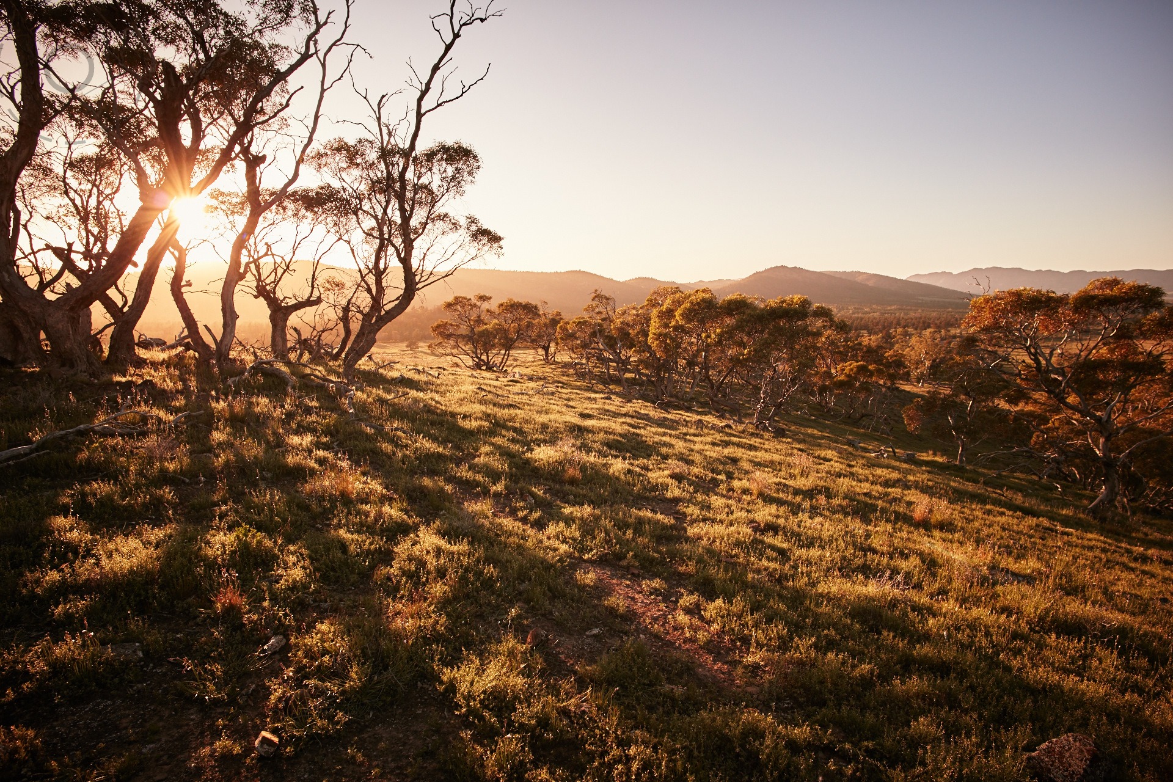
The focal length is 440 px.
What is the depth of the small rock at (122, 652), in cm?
426.2
